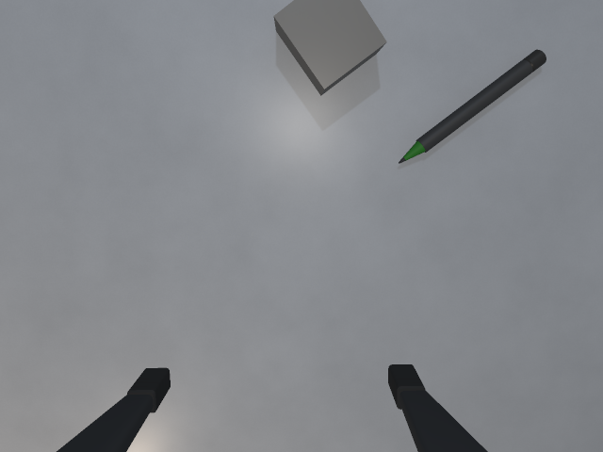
If I'm looking through this camera, how far away is the block at (329, 38)? Answer in cm.
Answer:
22.0 cm.
Which of these two is further from the camera: the pen at (477, 104), point (268, 375)?
Answer:
Point (268, 375).
Any idea how far the block at (329, 38) is from the pen at (477, 104)? Answer in cm.
Answer:
9.6 cm.
How far back from the lens is point (361, 136)? Answer in cm.
Answer:
25.8 cm.
From where this photo was taken, how far away is point (508, 86)? Answer in cm.
Answer:
24.5 cm.
So how far away from us is point (39, 227) in this picture? Answer in cm.
Answer:
26.4 cm.
What's the straight distance from point (452, 289) over to point (39, 227)? Answer in cm.
Answer:
26.6 cm.
Camera-to-point (177, 107) range? Answer in cm.
Answer:
25.3 cm.
